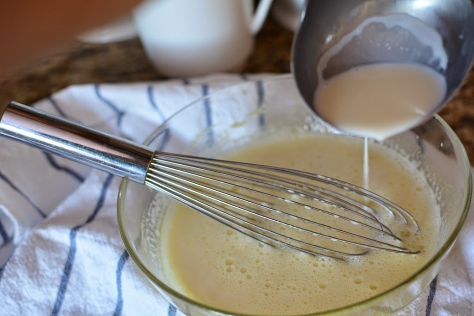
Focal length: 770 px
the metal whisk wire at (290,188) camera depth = 40.3 cm.
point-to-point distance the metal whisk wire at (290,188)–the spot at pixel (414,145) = 9.5 cm.
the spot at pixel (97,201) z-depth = 45.5 cm.
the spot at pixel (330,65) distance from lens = 41.0 cm.
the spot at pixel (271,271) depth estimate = 39.9 cm.
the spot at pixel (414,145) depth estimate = 45.3 cm.
